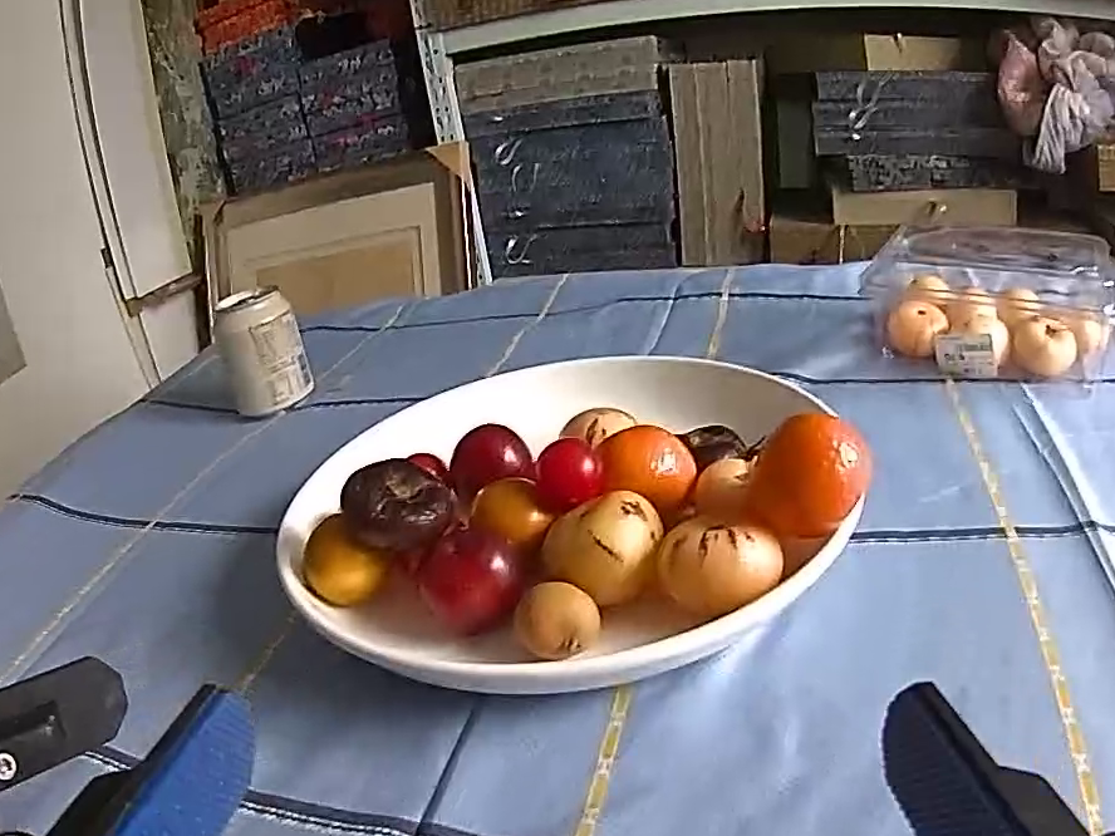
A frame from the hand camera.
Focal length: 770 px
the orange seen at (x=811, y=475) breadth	4.0 centimeters.
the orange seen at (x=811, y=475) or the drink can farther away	The drink can.
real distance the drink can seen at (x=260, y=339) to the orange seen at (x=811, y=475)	42.1 centimeters.
